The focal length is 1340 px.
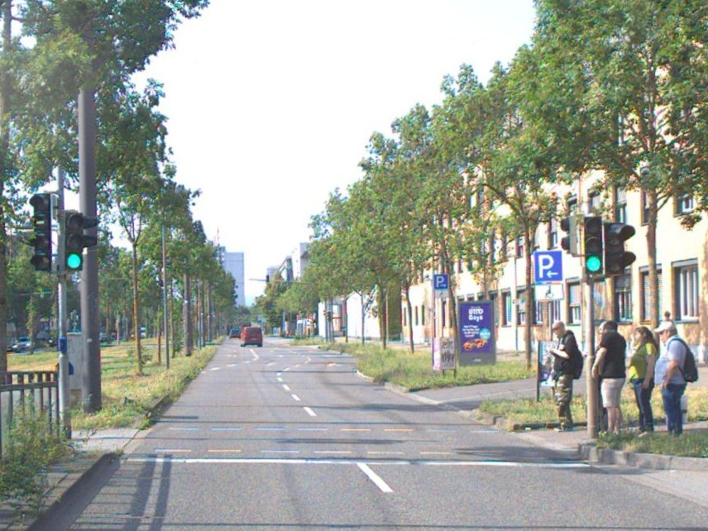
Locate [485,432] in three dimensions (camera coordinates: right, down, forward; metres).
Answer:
(2.11, 2.58, 21.70)

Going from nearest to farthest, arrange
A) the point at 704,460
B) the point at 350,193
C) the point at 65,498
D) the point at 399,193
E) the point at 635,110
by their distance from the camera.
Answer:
1. the point at 65,498
2. the point at 704,460
3. the point at 635,110
4. the point at 399,193
5. the point at 350,193

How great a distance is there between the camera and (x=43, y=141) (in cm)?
2736

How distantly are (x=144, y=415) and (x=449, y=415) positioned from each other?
6.32 meters

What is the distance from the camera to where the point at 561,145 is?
3049 centimetres

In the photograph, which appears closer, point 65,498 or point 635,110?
point 65,498

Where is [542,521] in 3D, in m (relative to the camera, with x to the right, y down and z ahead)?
(1.59, 2.06, 11.31)

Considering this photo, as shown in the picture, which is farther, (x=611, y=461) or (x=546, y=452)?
(x=546, y=452)

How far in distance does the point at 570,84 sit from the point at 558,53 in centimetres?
168

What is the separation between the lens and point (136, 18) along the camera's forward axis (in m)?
16.9

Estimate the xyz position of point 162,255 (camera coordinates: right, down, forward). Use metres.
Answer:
(-7.66, -0.38, 53.16)

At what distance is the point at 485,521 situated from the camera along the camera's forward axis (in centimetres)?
1125

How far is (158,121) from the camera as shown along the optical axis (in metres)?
28.0

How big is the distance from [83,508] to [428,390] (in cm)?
2490

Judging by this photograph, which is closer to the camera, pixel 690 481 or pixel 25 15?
pixel 690 481

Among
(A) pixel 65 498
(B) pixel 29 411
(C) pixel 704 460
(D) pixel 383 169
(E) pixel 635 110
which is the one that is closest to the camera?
(A) pixel 65 498

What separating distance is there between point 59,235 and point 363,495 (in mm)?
8225

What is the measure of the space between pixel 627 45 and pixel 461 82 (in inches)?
556

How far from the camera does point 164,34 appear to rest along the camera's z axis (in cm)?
1734

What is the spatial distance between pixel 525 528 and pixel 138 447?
845 cm

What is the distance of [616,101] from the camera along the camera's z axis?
27.6 metres

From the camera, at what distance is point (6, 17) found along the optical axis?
16.6m

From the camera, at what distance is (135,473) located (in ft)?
48.0
